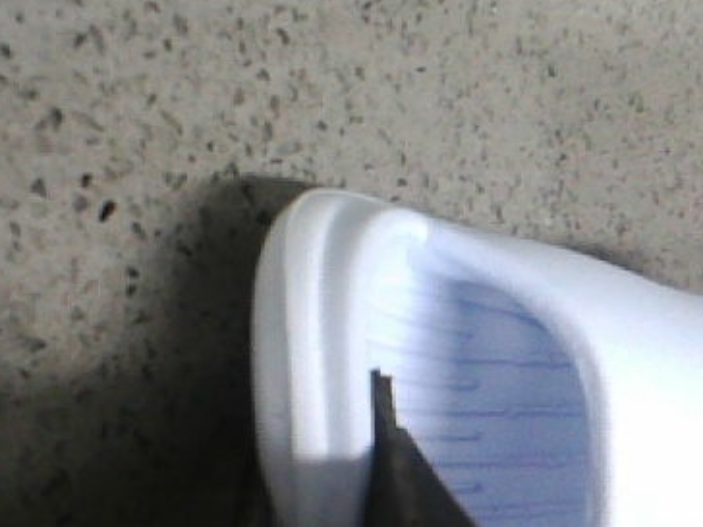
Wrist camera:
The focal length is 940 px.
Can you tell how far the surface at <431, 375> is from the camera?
158 mm
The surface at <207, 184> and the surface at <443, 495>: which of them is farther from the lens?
the surface at <207, 184>
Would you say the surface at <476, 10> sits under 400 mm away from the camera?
yes
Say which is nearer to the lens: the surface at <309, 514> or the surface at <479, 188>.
the surface at <309, 514>
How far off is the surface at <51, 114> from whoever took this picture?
112 mm
